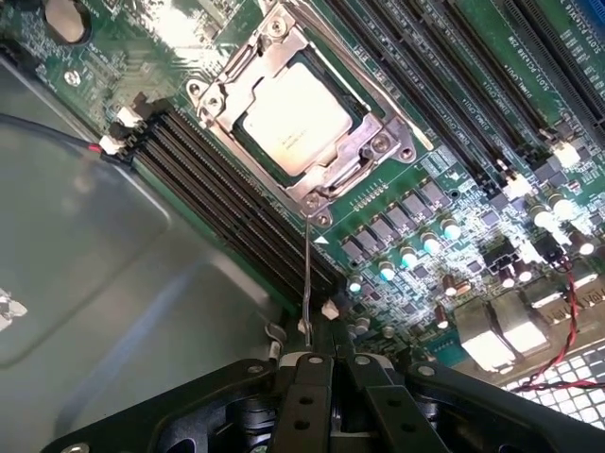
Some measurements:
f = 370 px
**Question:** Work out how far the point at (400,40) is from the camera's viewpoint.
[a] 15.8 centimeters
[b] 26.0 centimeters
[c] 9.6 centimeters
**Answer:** a

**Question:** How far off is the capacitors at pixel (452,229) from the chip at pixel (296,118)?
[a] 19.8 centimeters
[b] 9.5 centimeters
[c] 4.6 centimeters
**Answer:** b

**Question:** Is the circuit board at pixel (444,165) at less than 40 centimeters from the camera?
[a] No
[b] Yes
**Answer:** b

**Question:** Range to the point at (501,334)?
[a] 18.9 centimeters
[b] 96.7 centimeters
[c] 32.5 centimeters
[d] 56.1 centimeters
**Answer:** a

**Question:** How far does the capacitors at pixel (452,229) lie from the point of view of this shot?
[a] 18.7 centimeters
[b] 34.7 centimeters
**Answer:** a

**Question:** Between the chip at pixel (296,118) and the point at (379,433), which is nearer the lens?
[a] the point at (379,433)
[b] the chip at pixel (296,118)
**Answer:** a

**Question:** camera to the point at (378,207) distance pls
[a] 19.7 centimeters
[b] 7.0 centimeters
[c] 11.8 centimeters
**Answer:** a

